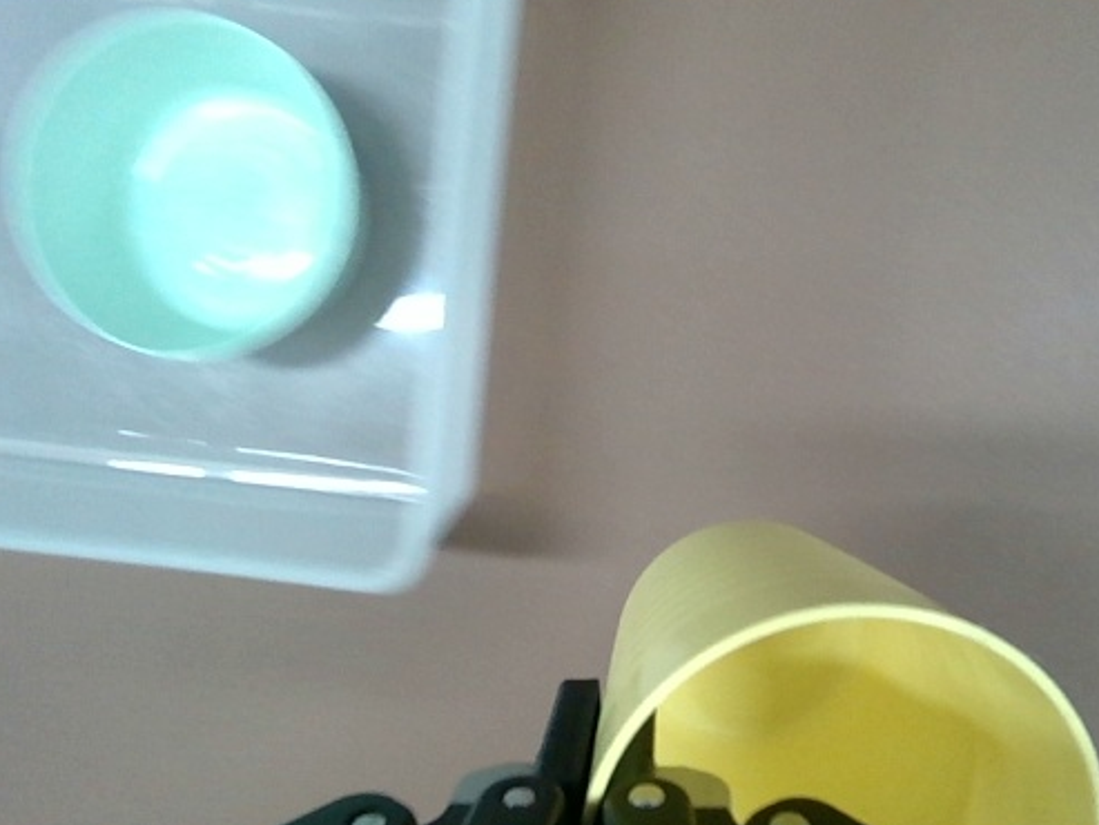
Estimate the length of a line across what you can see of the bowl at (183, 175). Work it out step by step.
Physical size ≈ 12.9 cm
Edges: (181, 10), (181, 357)
Size in pixels = 357 − 10 = 347 px
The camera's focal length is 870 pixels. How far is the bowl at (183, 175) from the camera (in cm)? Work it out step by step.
Depth = focal length × physical size / size in pixels = 870 × 12.9 / 347 = 32.3 cm
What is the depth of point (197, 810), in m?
0.368
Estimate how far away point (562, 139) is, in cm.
34.2
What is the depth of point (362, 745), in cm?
36.5
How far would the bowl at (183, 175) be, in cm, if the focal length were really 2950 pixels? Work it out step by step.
Depth = focal length × physical size / size in pixels = 2950 × 12.9 / 347 = 109.7 cm
